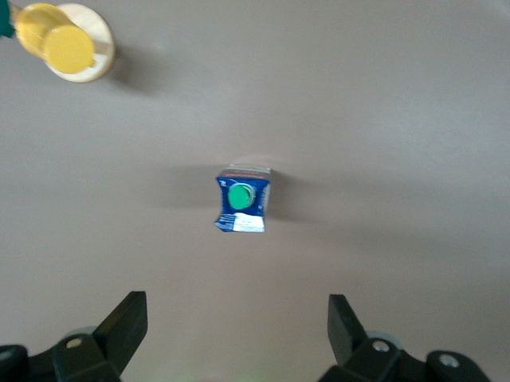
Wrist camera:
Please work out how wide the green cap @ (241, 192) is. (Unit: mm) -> Something like 34 mm.
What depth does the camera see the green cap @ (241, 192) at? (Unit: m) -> Looks like 0.396 m.
